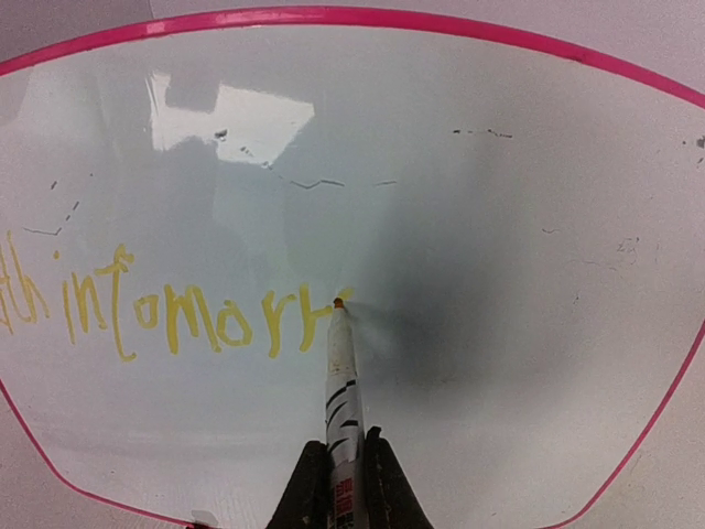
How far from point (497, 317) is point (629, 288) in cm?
6.5

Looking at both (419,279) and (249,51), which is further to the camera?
(419,279)

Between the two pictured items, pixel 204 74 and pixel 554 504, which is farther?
pixel 554 504

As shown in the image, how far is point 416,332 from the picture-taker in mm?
141

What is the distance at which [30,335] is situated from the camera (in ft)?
0.503

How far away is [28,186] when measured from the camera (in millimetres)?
120

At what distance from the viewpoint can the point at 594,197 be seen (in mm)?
117

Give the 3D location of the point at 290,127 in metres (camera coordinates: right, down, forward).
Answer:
(-0.017, -0.043, 0.111)

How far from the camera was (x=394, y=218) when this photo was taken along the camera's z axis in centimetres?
12.3

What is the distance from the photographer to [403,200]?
120 millimetres

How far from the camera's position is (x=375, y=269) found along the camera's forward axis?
5.14 inches

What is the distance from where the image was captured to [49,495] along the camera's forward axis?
234 mm

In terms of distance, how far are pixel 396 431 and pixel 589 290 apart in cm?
10.6

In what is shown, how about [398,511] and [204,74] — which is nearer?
[398,511]

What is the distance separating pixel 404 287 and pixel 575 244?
0.068 m

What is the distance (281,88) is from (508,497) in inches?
9.75

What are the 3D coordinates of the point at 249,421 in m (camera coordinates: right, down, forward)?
(-0.044, 0.072, 0.165)

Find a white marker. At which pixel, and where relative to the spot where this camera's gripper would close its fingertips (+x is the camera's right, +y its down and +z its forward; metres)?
(339, 386), offset (-0.003, -0.019, 0.007)
